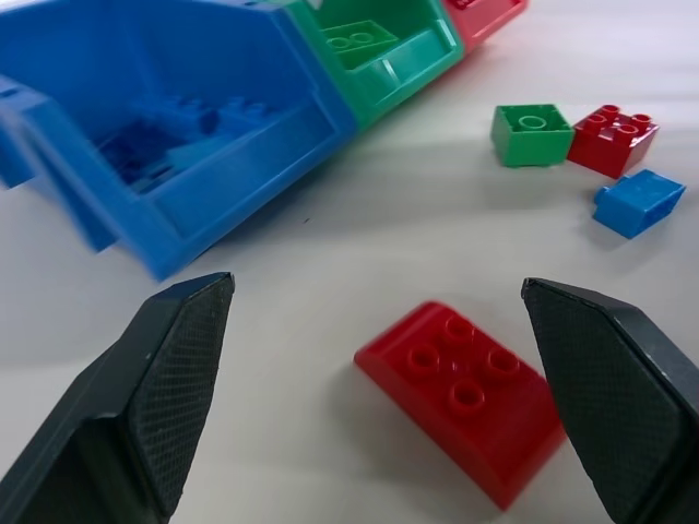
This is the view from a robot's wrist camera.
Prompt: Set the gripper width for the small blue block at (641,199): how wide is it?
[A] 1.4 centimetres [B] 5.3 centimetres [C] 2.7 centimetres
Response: [C] 2.7 centimetres

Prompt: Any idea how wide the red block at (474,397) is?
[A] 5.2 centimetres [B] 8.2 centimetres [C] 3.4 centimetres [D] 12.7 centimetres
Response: [C] 3.4 centimetres

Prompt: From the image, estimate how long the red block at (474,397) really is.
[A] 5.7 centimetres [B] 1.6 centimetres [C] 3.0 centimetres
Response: [A] 5.7 centimetres

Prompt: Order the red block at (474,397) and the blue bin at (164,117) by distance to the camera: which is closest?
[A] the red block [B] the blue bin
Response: [A] the red block

